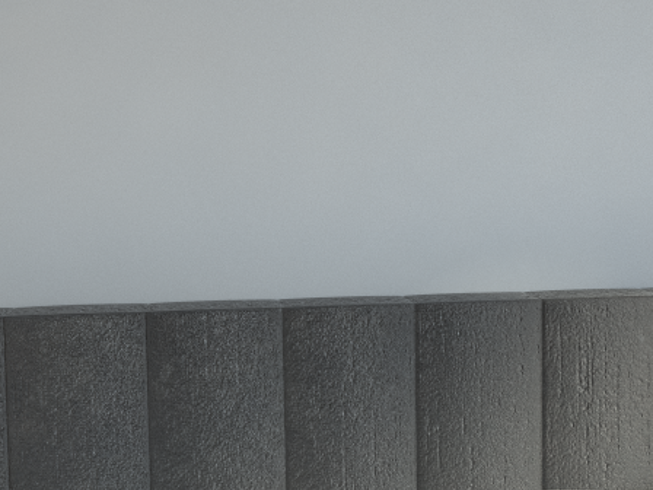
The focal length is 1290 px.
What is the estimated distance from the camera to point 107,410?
1.62 metres

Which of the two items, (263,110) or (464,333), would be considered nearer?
(464,333)

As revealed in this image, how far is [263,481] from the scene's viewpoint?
165 centimetres

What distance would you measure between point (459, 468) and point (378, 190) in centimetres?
40

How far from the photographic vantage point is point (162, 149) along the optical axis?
5.81 feet

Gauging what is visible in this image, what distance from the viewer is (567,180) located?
6.00ft

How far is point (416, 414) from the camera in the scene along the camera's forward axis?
1666mm

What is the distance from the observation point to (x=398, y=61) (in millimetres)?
1793

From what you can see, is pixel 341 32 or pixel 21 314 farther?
pixel 341 32

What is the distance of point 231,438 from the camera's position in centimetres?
164

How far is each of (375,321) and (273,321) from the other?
129 mm

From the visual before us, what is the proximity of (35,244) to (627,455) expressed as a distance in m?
0.84

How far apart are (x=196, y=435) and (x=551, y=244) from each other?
0.57m

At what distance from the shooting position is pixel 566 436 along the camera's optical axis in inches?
66.2

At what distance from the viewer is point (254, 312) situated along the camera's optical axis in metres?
1.63

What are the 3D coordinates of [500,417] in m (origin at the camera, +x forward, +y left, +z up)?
(1.67, -0.23, -0.22)

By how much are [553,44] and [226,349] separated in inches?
25.0

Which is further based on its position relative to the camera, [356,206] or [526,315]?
[356,206]

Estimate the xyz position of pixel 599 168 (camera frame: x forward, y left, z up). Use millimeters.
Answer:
(1832, -393, 110)

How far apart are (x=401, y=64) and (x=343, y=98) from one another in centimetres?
9

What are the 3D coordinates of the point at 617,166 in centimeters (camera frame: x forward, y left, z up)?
(183, -42, 11)
